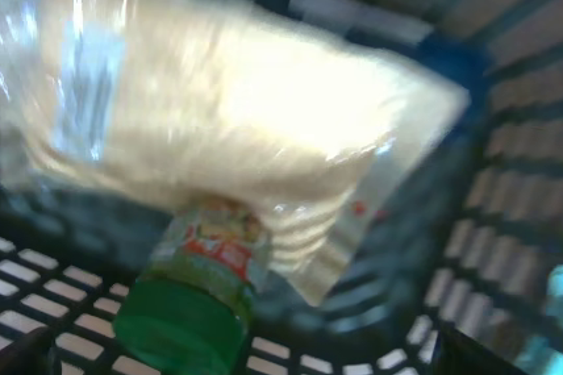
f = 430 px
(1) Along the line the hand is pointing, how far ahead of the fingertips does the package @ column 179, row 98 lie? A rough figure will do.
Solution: 16 cm
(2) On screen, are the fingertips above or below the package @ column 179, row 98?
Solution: below
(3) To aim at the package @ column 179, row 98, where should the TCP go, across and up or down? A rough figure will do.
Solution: left: 4 cm, up: 2 cm
